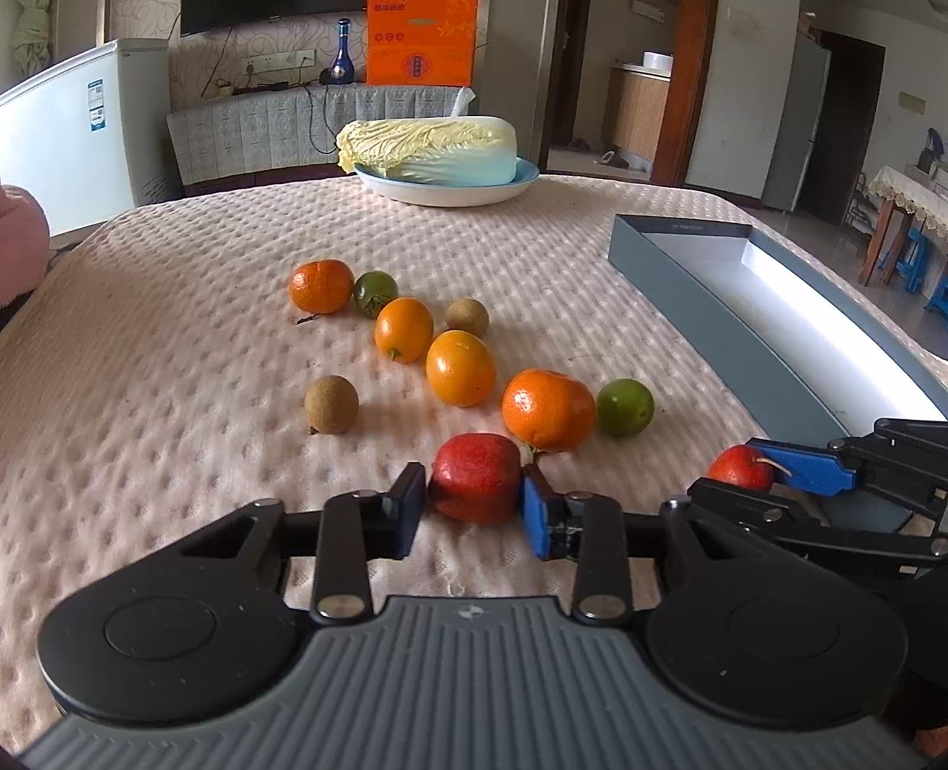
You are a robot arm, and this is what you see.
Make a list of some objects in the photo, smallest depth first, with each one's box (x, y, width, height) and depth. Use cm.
1. orange tangerine: [502, 369, 94, 84]; 17.0 cm
2. green lime: [597, 378, 58, 59]; 18.9 cm
3. green lime: [353, 271, 46, 48]; 24.8 cm
4. blue white plate: [355, 158, 185, 49]; 45.3 cm
5. orange box: [367, 0, 111, 86]; 129.1 cm
6. blue vase: [328, 18, 27, 67]; 149.2 cm

